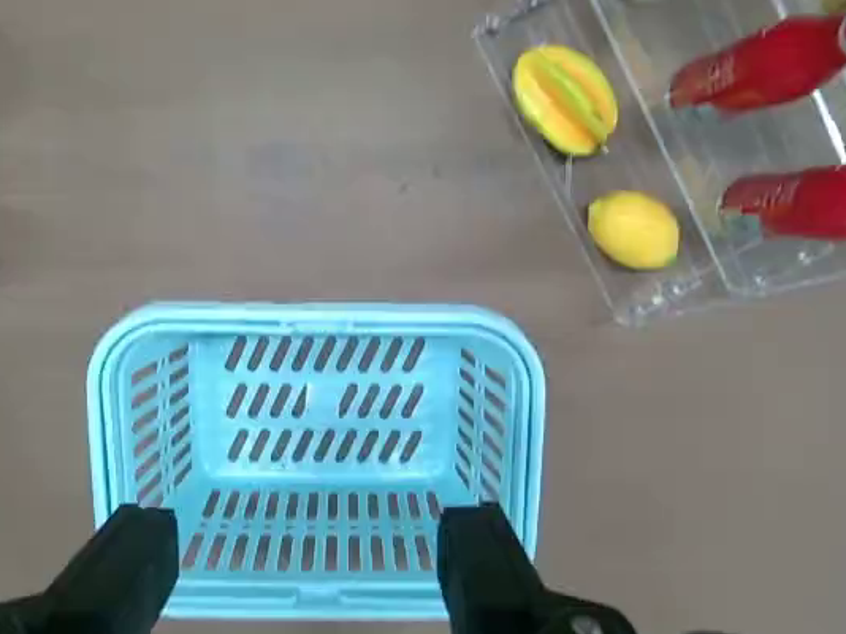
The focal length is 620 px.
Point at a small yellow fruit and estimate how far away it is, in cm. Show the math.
Position in the image: (632, 230)
Endpoints: (588, 230), (680, 230)
Size in the image = 680 - 588 = 92 px
Actual size ≈ 7.9 cm
Distance from the camera = focal length × actual size / size in the image = 620 × 7.9 / 92 = 53.2 cm
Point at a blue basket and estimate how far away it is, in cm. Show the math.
Position in the image: (316, 317)
Endpoints: (89, 462), (542, 462)
Size in the image = 542 - 89 = 453 px
Actual size ≈ 32.9 cm
Distance from the camera = focal length × actual size / size in the image = 620 × 32.9 / 453 = 45.0 cm
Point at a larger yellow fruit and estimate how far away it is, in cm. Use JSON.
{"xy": [566, 95], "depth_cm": 51.3}
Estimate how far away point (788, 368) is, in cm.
61.5
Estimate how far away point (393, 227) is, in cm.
59.1
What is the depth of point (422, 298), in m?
0.60
